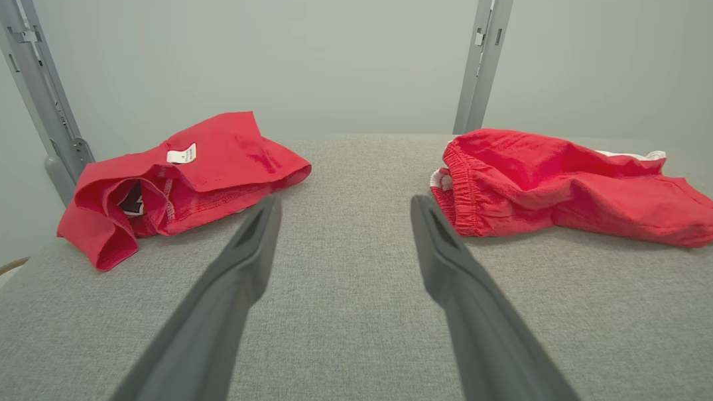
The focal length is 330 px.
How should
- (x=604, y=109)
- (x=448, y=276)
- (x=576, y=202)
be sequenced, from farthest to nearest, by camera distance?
(x=604, y=109) > (x=576, y=202) > (x=448, y=276)

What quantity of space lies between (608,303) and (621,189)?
4.89 inches

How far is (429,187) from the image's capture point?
1.218 ft

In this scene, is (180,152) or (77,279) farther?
(180,152)

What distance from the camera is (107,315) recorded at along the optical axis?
0.23 m

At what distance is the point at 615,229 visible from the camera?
298 millimetres

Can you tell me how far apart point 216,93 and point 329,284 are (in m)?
0.67

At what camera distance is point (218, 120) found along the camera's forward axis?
13.78 inches

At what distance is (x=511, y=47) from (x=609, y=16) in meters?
0.23

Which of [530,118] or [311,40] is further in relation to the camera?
[530,118]

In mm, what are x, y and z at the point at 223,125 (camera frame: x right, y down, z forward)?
(-144, -82, 341)

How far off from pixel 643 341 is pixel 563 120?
0.78m

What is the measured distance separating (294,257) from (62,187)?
2.482ft

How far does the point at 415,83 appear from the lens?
782mm

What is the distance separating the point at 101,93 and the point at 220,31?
0.34m

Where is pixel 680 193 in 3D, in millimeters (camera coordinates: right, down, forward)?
(314, -7, 320)

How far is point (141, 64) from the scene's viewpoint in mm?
699

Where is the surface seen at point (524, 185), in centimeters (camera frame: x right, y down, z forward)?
(16.2, -1.4, 32.2)

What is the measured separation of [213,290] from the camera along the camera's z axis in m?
0.07

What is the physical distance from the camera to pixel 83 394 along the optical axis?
0.604 feet

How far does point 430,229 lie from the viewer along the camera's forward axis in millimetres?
90

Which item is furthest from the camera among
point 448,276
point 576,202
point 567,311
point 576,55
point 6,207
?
point 576,55

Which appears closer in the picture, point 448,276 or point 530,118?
point 448,276
